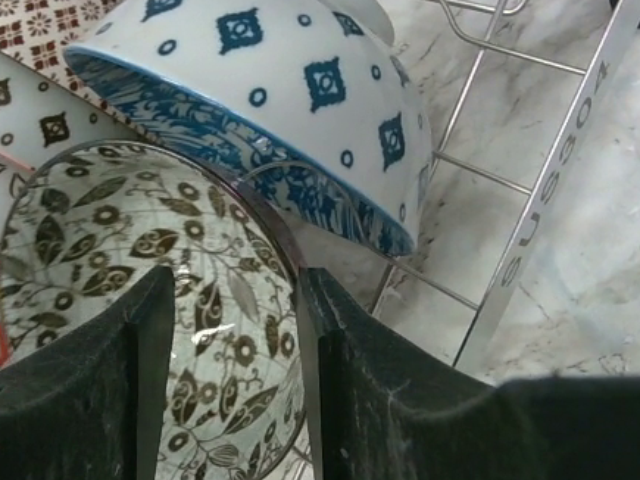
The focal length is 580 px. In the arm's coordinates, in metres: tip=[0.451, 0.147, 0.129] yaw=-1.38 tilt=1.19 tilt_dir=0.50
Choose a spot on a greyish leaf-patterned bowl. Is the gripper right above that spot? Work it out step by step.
Greyish leaf-patterned bowl: at (111, 211)
Spot straight below the gripper: (406, 294)
Offset right in the image ≈ -0.061 m
Offset up in the image ≈ 0.026 m
Image right, in the arm's axes = (cos(yaw), sin(yaw)) = (cos(-1.38), sin(-1.38)) = (0.190, -0.982)
Image up, in the arm's axes = (-sin(yaw), cos(yaw)) = (0.982, 0.190)
Move = offset right · image right + offset up · image up = -0.061 · (0.190, -0.982) + 0.026 · (0.982, 0.190) = (0.014, 0.065) m
Goal = tip + move = (0.451, 0.147) + (0.014, 0.065) = (0.465, 0.212) m
Length of the move = √(0.014² + 0.065²) = 0.066 m
Lined up (within 0.02 m)? 0.066 ≥ 0.02, so no
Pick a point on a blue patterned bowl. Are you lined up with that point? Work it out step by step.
Blue patterned bowl: at (249, 72)
Spot straight below the gripper: (406, 294)
Offset right in the image ≈ 0.024 m, after correcting for the viewing angle (in raw pixels, the point is left of the landing spot)
Offset up in the image ≈ 0.040 m
Image right, in the arm's axes = (cos(yaw), sin(yaw)) = (cos(-1.38), sin(-1.38)) = (0.190, -0.982)
Image up, in the arm's axes = (-sin(yaw), cos(yaw)) = (0.982, 0.190)
Move = offset right · image right + offset up · image up = 0.024 · (0.190, -0.982) + 0.040 · (0.982, 0.190) = (0.044, -0.016) m
Goal = tip + move = (0.451, 0.147) + (0.044, -0.016) = (0.495, 0.131) m
Length of the move = √(0.044² + (-0.016)²) = 0.047 m
Lined up (within 0.02 m)? 0.047 ≥ 0.02, so no
